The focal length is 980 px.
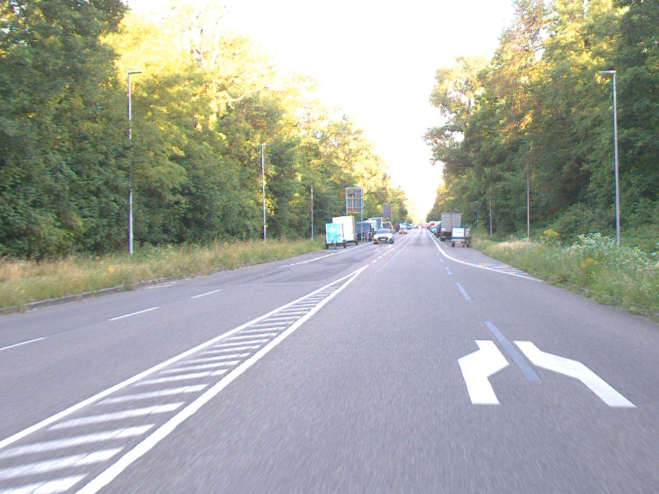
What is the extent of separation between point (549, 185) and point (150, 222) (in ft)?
115

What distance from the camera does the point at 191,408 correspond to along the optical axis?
29.3 feet

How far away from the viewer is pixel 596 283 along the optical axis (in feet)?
81.3

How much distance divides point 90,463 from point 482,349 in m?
7.18

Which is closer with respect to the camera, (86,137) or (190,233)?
(86,137)

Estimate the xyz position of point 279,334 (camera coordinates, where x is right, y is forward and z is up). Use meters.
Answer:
(-0.75, 15.01, -1.26)

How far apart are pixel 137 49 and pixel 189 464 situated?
46.1m

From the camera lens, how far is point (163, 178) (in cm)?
5185

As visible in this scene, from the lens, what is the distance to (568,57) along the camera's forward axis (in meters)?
75.5

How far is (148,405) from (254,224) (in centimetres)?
6584

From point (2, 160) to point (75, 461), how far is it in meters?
31.2

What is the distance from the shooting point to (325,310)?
19.3 m

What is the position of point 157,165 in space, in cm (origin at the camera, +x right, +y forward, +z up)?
(-957, 5623, 435)

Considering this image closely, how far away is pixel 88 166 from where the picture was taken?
41741 mm

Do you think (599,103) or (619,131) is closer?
(619,131)

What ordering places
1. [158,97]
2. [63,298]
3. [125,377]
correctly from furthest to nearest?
[158,97], [63,298], [125,377]

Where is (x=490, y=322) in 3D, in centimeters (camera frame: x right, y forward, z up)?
(280, 1690, -126)

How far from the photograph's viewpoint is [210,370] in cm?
1124

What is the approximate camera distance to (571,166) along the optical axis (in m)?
73.6

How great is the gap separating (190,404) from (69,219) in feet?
107

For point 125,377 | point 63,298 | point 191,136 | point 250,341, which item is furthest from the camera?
point 191,136

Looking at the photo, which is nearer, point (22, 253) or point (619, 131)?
point (22, 253)

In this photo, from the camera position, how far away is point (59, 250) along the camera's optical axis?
3928 cm
